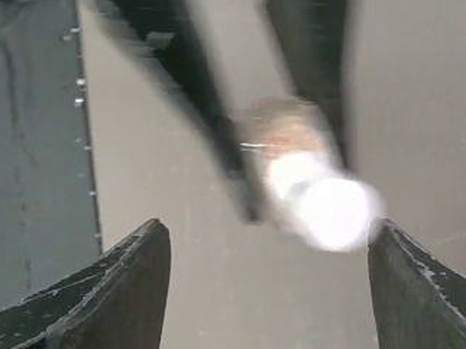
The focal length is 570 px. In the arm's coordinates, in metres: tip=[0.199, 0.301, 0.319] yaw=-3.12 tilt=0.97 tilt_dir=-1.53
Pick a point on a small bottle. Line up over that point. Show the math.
Small bottle: at (320, 203)
Spot straight below the gripper: (281, 218)
Gap right in the picture ≈ 0.011 m
Gap up in the picture ≈ 0.008 m
Picture right, in the arm's axes = (cos(yaw), sin(yaw)) = (cos(-3.12), sin(-3.12)) = (-1.000, -0.022)
Picture up, in the arm's axes = (-sin(yaw), cos(yaw)) = (0.022, -1.000)
Move = gap right * picture right + gap up * picture up = 0.011 * (-1.000, -0.022) + 0.008 * (0.022, -1.000) = (-0.011, -0.008) m
Goal = tip + move = (0.199, 0.301) + (-0.011, -0.008) = (0.188, 0.293) m
Length of the move = sqrt((-0.011)^2 + (-0.008)^2) = 0.014 m
Lined up before moving (within 0.02 m)? 0.014 < 0.02, so yes
